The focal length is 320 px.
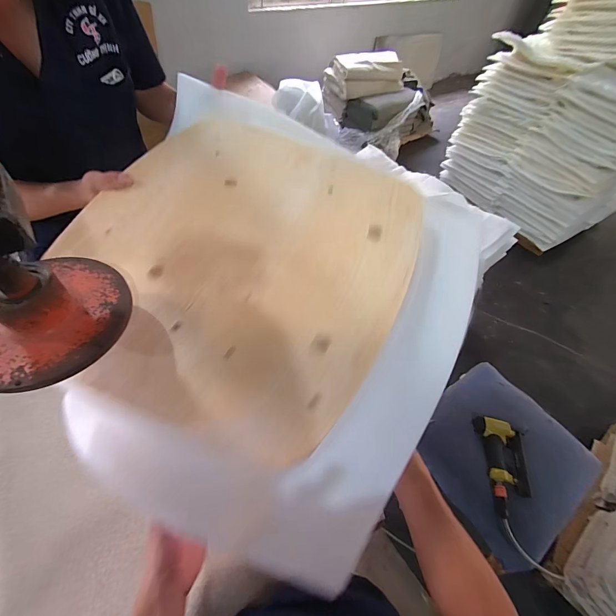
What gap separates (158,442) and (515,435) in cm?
104.2

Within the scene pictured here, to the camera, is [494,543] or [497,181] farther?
[497,181]

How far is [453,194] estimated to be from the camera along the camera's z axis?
1.901 m

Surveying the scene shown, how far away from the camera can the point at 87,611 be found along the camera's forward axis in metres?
0.470

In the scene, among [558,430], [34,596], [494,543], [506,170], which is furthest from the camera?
[506,170]

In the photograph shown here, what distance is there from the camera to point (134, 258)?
1.309 feet

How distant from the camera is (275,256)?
39.0cm

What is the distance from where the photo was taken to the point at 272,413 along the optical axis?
1.045ft

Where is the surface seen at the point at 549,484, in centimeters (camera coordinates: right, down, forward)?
(74.9, 54.6, 99.7)

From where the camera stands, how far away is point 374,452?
385mm

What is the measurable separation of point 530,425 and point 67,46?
1452mm

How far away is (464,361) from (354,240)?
1.953 m

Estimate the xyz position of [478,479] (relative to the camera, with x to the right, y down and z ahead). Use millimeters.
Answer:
(495, 498, 933)

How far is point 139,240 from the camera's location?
41.2cm

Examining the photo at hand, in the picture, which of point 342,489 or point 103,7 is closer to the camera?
point 342,489

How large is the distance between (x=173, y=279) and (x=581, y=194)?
8.751 ft

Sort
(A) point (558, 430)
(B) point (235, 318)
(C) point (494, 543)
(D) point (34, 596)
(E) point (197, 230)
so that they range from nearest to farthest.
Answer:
(B) point (235, 318) < (E) point (197, 230) < (D) point (34, 596) < (C) point (494, 543) < (A) point (558, 430)

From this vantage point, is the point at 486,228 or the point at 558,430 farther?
the point at 486,228

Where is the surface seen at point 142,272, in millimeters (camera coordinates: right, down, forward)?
(-201, -43, 390)

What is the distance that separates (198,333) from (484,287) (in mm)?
2092

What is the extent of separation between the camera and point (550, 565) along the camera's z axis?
128.9 cm

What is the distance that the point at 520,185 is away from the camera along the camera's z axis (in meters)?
2.319
